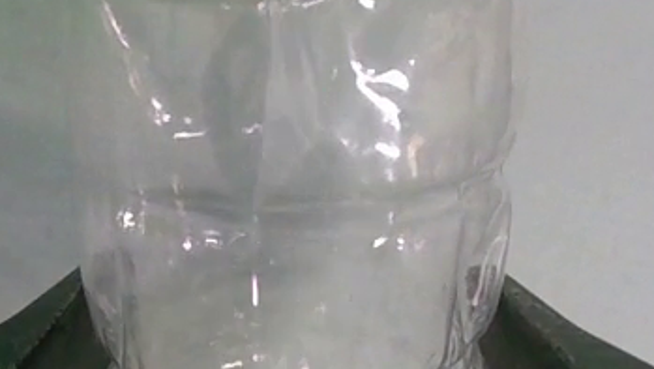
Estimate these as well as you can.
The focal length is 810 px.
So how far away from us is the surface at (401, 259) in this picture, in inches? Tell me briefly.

The surface at (401, 259) has a depth from the camera of 6.0 inches.

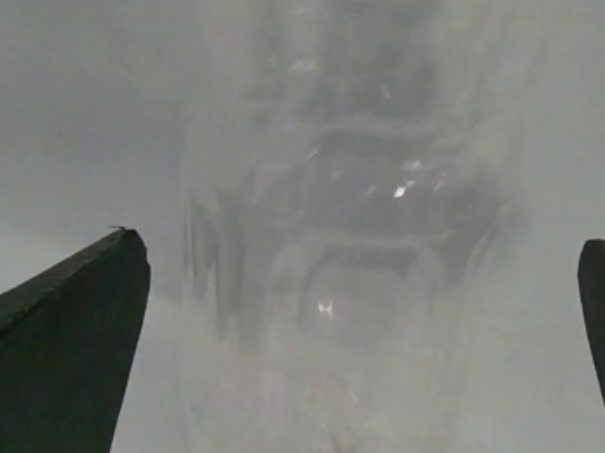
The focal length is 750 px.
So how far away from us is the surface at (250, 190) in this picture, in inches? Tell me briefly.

The surface at (250, 190) has a depth from the camera of 7.8 inches.

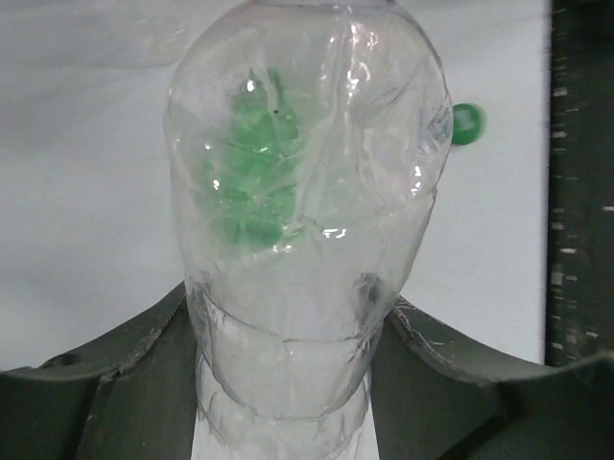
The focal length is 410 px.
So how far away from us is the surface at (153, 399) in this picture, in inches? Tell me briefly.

The surface at (153, 399) has a depth from the camera of 3.1 inches.

